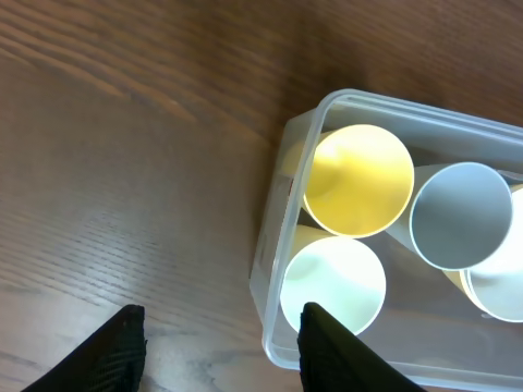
Q1. Is the target, the container at (462, 350), left or right of where the fingers are? Reply in plain English.
A1. Hmm, right.

Q2. how far ahead along the gripper direction is the pale yellow round cup at (357, 195)
Reply in plain English.
A2. Close to 18.1 cm.

Q3. What distance is the container at (462, 350) from the camera at? Reply in plain English.
A3. 36.9 cm from the camera.

Q4. which way to nudge the arm for the pale yellow round cup at (357, 195), left or right
Reply in plain English.
A4. The pale yellow round cup at (357, 195)? right.

